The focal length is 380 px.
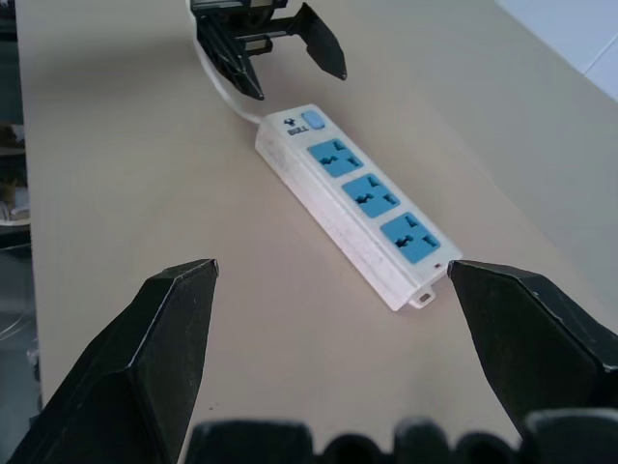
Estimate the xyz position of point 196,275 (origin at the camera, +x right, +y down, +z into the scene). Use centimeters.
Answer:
(-2.4, 1.0, 8.6)

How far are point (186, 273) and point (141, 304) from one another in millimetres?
14

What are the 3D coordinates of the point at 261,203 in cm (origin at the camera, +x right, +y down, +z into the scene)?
(-3.2, -2.2, 29.2)

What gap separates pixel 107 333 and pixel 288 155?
0.794 feet

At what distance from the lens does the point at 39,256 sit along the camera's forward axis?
0.22 meters

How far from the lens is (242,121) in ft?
1.11

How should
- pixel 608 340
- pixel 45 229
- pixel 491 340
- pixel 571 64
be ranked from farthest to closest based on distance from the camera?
pixel 571 64 > pixel 45 229 > pixel 491 340 > pixel 608 340

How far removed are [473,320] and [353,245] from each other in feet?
0.62

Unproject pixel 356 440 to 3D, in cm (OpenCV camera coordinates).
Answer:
(0.8, 3.0, 5.4)

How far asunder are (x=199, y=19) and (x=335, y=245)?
199 mm

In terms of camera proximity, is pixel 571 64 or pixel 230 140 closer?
pixel 230 140

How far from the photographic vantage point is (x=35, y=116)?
28.1 cm

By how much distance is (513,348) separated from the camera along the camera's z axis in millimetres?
75

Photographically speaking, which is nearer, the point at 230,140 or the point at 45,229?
the point at 45,229

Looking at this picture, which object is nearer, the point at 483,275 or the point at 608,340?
the point at 608,340

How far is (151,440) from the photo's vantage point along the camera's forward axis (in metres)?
0.06

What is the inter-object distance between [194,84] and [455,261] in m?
0.32

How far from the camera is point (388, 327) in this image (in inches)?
10.15

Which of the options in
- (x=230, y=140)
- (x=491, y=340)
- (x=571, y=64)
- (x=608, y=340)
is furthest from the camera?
(x=571, y=64)

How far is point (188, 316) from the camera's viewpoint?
80 mm

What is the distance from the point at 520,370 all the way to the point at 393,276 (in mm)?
189

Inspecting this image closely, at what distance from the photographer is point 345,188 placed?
0.919ft

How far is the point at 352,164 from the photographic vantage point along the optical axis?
29.8 centimetres
